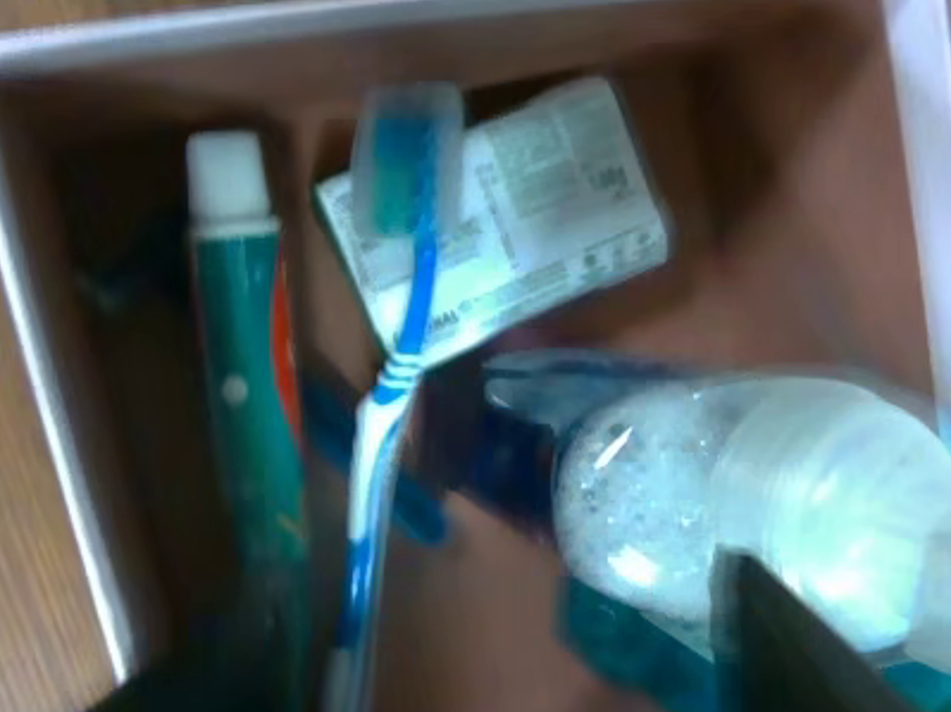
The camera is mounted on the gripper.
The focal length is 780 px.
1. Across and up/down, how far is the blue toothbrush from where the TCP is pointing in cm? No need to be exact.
2 to the left, 2 up
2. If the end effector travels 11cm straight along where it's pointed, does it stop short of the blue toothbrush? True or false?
True.
